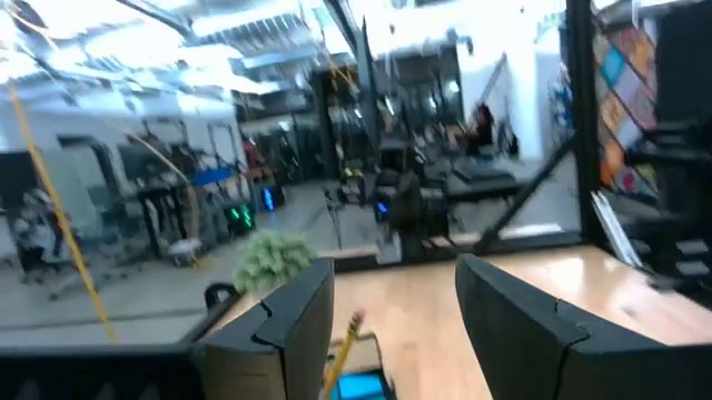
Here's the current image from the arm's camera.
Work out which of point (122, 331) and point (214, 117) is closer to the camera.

point (122, 331)

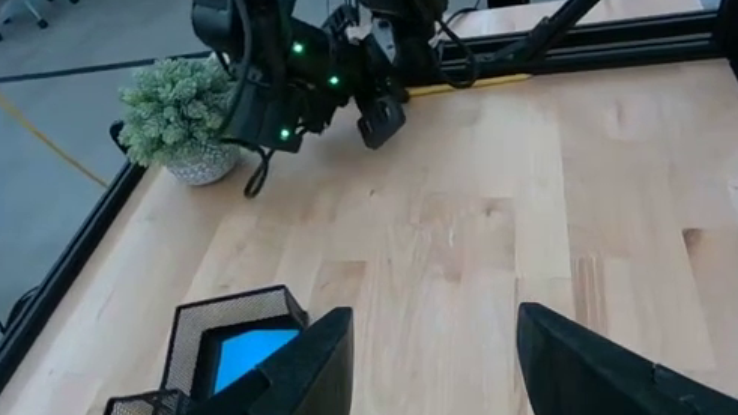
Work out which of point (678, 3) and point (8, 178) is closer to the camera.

point (678, 3)

